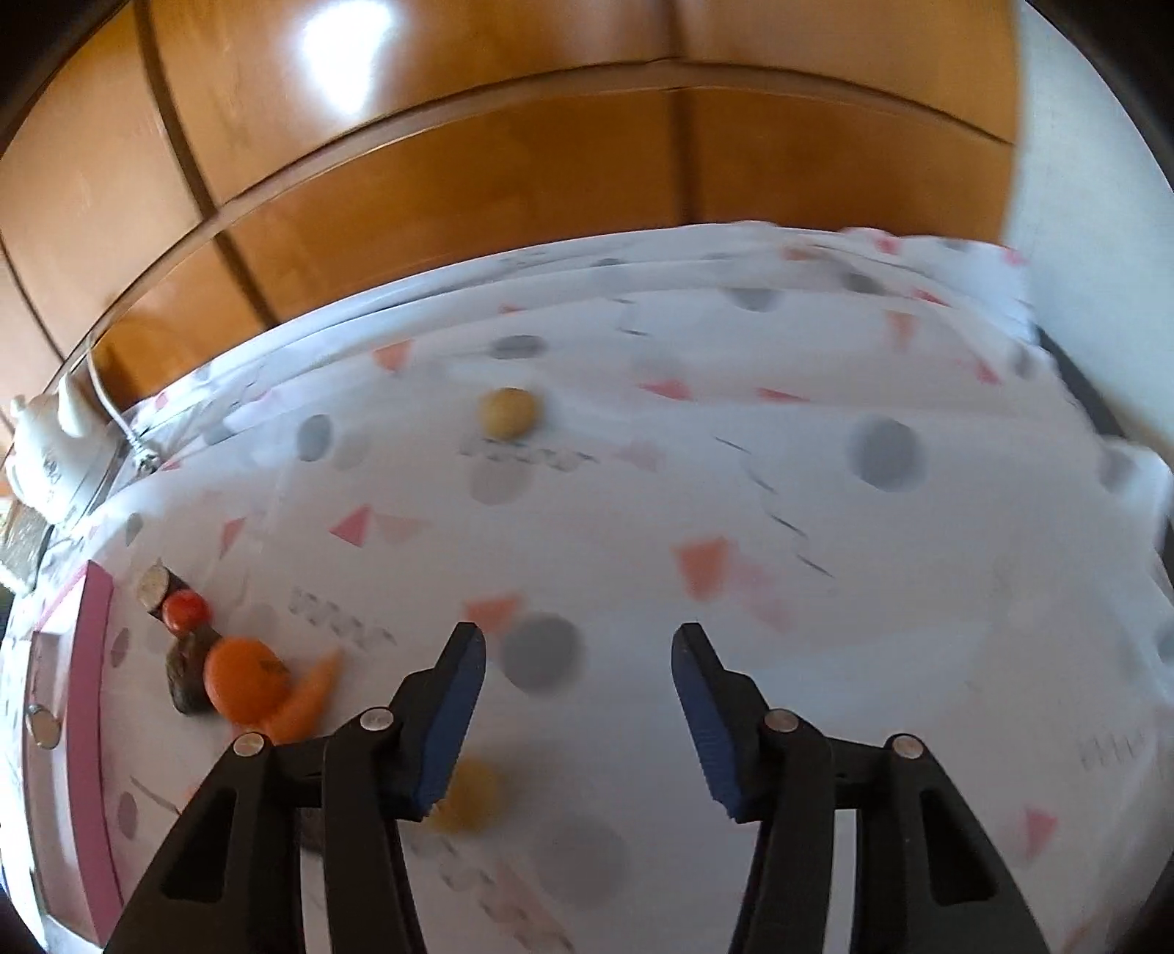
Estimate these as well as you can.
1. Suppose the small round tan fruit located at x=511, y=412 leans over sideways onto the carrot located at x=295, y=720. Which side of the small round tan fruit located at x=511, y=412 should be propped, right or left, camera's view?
left
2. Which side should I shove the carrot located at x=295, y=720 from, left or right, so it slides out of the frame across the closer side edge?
right
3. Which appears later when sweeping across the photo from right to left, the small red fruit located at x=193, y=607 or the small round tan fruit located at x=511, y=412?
the small red fruit
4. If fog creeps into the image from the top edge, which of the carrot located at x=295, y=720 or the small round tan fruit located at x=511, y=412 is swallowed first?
the small round tan fruit
